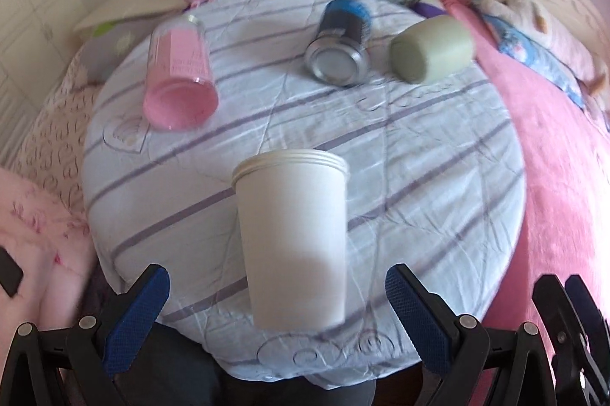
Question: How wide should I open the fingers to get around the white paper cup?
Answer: Looks like 5.8 centimeters.

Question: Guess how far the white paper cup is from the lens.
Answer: 13.2 centimeters from the camera.

